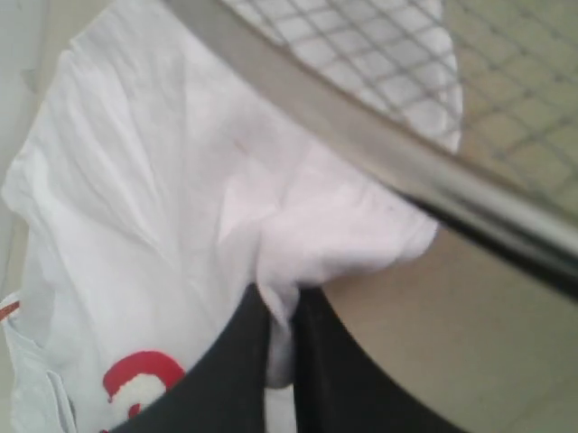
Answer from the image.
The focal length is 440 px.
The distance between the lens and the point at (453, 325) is 119 millimeters.
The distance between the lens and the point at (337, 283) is 149 millimeters.
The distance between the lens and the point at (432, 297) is 123 millimeters.
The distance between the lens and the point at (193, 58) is 184 millimeters.
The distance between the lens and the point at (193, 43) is 182 millimeters.
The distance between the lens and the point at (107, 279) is 246 millimeters.
